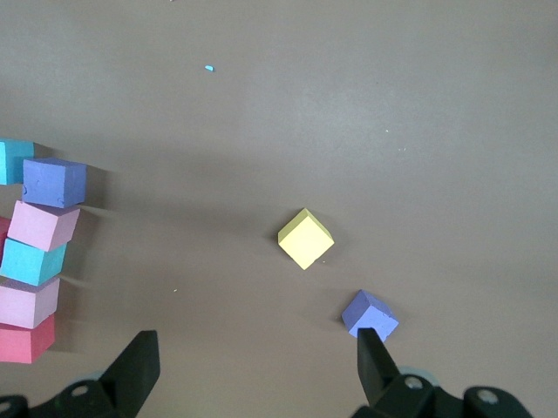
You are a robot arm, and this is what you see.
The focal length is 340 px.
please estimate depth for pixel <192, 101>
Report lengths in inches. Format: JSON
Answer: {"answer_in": 20.3}
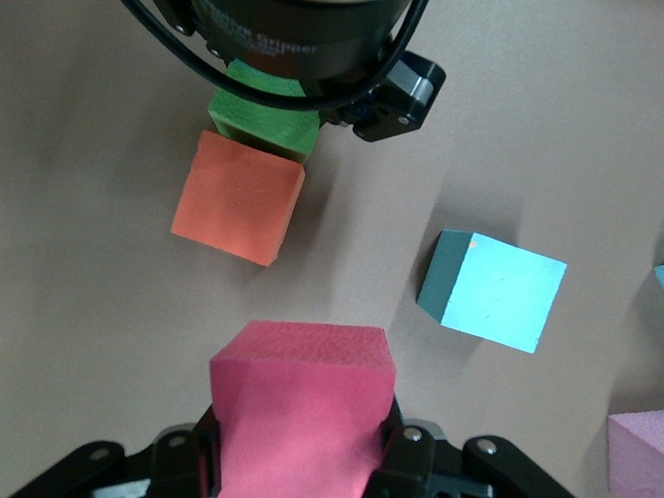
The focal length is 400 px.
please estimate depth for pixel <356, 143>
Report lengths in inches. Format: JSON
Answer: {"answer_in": 11.2}
